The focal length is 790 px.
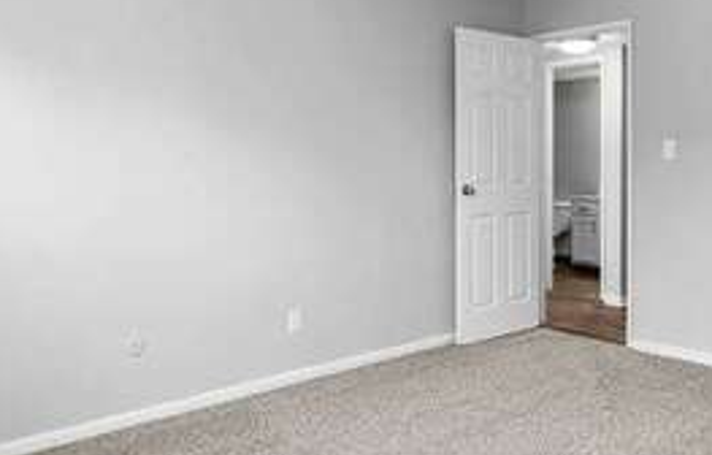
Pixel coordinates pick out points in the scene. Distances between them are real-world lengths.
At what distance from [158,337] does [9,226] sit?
33.2 inches

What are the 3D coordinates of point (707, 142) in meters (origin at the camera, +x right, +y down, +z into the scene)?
(2.02, -0.49, 4.24)

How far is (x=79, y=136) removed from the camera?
3635 millimetres

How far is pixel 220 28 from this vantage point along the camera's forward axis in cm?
396

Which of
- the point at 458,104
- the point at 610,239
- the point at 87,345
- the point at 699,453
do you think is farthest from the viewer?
the point at 610,239

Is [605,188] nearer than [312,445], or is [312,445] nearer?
[312,445]

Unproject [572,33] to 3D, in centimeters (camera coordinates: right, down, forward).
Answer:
(144, -128, 496)

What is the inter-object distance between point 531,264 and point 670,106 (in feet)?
4.97

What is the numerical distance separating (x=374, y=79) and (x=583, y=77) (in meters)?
4.73

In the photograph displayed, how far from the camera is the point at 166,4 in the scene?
3.78 metres

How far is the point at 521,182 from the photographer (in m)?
5.29

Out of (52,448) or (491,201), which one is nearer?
(52,448)

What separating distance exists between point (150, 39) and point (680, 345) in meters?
3.33

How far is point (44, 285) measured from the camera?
363 cm

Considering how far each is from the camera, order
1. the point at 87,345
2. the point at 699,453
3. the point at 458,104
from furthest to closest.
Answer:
the point at 458,104 → the point at 87,345 → the point at 699,453

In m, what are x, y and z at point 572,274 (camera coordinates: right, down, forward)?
(2.17, 0.46, 7.67)

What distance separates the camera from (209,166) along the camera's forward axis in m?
4.01

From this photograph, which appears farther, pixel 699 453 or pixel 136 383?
pixel 136 383

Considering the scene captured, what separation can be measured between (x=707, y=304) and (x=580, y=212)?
3.59m

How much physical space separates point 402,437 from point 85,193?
1742 millimetres

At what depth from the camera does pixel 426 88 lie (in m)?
4.81

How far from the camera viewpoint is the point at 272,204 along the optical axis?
424 centimetres

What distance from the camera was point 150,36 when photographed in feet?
12.3
